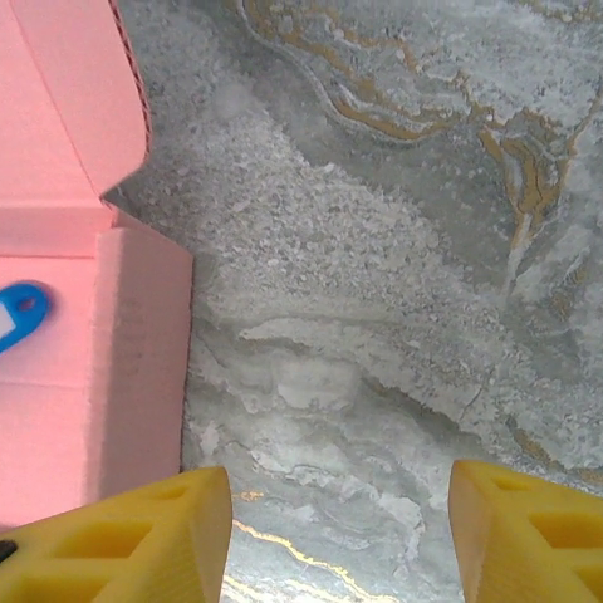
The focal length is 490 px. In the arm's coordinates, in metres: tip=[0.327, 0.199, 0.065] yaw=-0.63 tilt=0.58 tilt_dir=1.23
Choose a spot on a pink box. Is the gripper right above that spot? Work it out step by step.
Pink box: pixel (40, 113)
Where the gripper would land: (371, 442)
Error right in the image ≈ -0.058 m
Error up in the image ≈ 0.076 m
Image right, in the arm's axes = (cos(yaw), sin(yaw)) = (cos(-0.63), sin(-0.63)) = (0.808, -0.589)
Image up, in the arm's axes = (-sin(yaw), cos(yaw)) = (0.589, 0.808)
Move = error right × image right + error up × image up = -0.058 × (0.808, -0.589) + 0.076 × (0.589, 0.808) = (-0.002, 0.096) m
New position = tip + move = (0.327, 0.199) + (-0.002, 0.096) = (0.325, 0.295) m
Length of the move = √((-0.002)² + 0.096²) = 0.096 m
Lined up (within 0.02 m)? 0.096 ≥ 0.02, so no
